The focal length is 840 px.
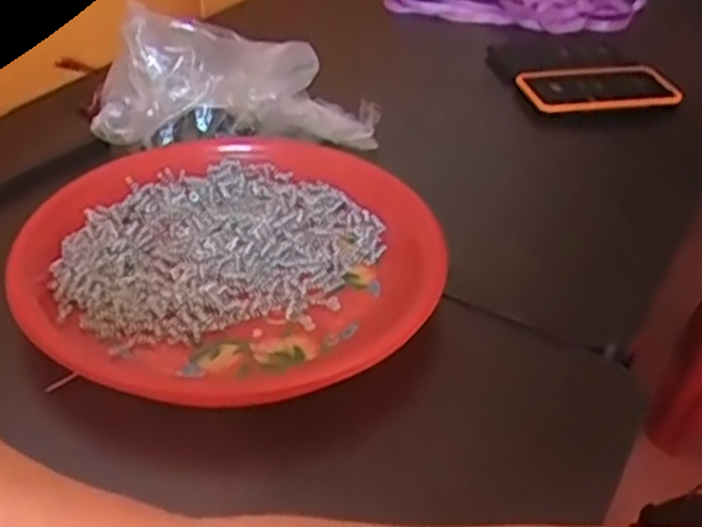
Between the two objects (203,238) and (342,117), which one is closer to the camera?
(203,238)

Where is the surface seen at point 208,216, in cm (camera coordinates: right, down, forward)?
(-9.1, -3.0, 53.4)

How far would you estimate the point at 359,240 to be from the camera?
0.517 metres

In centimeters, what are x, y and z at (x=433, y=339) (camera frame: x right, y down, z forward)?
(4.7, 4.4, 48.3)

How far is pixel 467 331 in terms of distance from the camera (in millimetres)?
474

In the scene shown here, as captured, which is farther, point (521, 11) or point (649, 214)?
point (521, 11)

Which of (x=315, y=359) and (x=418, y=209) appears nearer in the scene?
(x=315, y=359)

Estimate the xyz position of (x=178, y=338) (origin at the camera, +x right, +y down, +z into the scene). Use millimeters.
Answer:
(-92, 40, 447)

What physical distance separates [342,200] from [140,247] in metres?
0.133

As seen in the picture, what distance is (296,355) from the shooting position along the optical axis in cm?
44.4

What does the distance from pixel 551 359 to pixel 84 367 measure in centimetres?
23.8

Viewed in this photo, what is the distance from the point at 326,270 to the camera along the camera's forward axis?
1.620 feet

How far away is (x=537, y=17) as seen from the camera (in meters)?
0.803

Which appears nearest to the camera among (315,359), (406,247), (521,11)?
(315,359)

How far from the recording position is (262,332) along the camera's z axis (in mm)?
455

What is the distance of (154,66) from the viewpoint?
55.6cm

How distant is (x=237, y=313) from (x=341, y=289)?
6.4 centimetres

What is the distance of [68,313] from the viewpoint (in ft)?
1.500

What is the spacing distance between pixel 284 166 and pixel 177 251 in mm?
105

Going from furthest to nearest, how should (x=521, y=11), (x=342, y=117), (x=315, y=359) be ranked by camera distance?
(x=521, y=11), (x=342, y=117), (x=315, y=359)

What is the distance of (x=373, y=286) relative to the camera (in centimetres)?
49.1

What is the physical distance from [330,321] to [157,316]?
0.094m

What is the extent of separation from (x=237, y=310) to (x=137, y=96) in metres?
0.184
